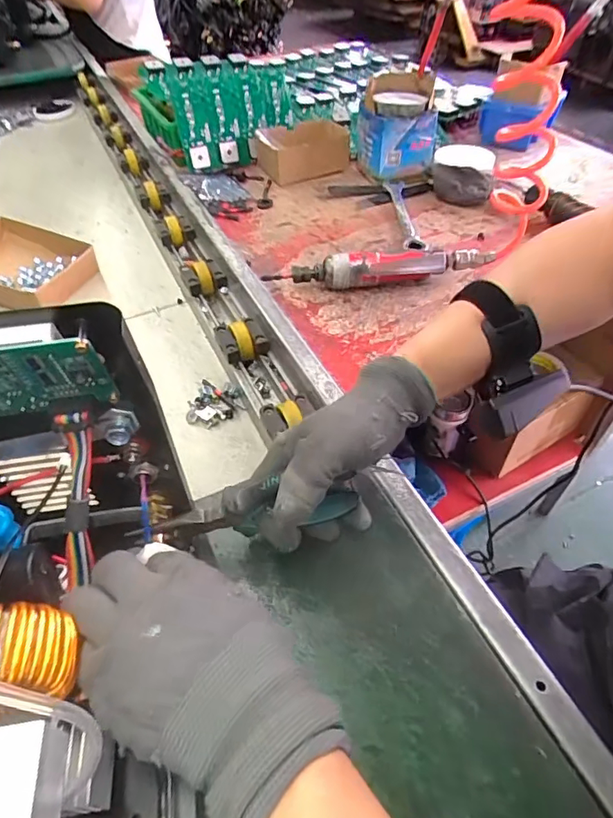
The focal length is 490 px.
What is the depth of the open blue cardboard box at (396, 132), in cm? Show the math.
Opposite edges: (397, 70), (397, 180)
Real span across the line of sight ≈ 16.9 cm
Span in the image = 180 − 70 = 110 px
Depth = focal length × real span ÷ span in the image = 490 × 16.9 ÷ 110 = 75.3 cm
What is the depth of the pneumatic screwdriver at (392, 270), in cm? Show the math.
Opposite edges: (262, 276), (483, 265)
Real span across the line of sight ≈ 26.7 cm
Span in the image = √((483 − 262)² + (276 − 265)²) = 221 px
Depth = focal length × real span ÷ span in the image = 490 × 26.7 ÷ 221 = 59.2 cm
